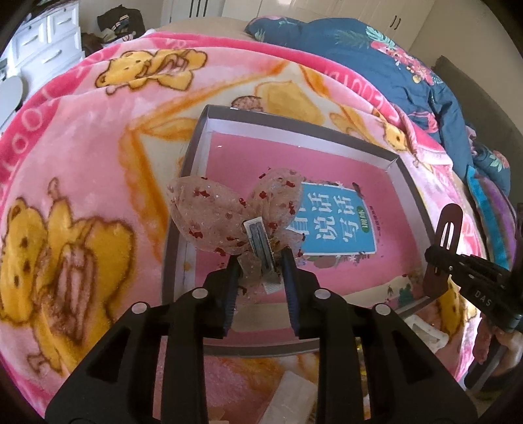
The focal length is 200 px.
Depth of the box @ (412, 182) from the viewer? ~0.247 meters.
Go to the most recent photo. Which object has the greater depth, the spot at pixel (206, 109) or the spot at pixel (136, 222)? The spot at pixel (206, 109).
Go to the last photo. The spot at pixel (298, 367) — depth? ~0.123 meters.
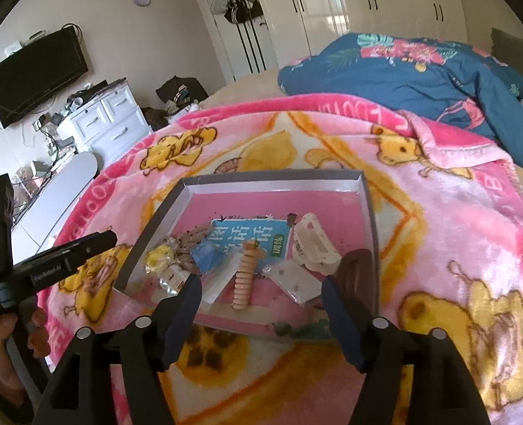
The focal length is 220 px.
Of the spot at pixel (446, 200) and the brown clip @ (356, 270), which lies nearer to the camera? The brown clip @ (356, 270).
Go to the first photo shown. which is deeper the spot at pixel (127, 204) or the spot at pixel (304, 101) The spot at pixel (304, 101).
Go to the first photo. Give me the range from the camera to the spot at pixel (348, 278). ~0.175 meters.
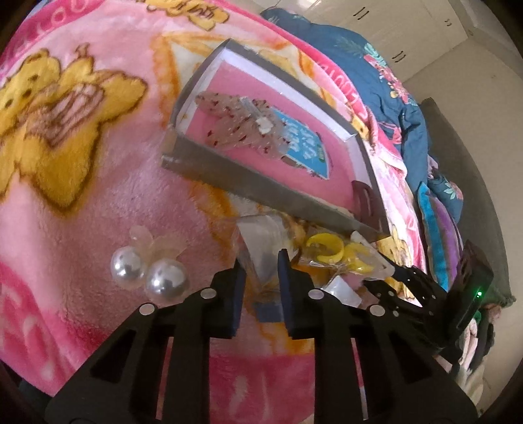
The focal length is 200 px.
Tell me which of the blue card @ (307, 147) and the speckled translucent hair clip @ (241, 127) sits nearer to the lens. The speckled translucent hair clip.
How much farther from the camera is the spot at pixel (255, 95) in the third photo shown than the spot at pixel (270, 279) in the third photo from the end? 0.130 meters.
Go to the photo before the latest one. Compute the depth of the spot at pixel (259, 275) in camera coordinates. ~0.243 meters.
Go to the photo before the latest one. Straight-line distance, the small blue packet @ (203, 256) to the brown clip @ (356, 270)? ~0.164 meters.
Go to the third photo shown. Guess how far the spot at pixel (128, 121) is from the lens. ~0.129 meters.
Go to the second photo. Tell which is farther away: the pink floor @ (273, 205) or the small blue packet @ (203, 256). The pink floor.
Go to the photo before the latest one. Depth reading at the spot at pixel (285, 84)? ~0.702 meters.
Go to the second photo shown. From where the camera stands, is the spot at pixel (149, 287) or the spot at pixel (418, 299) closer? The spot at pixel (418, 299).
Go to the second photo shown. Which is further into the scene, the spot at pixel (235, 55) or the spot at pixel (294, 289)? The spot at pixel (235, 55).
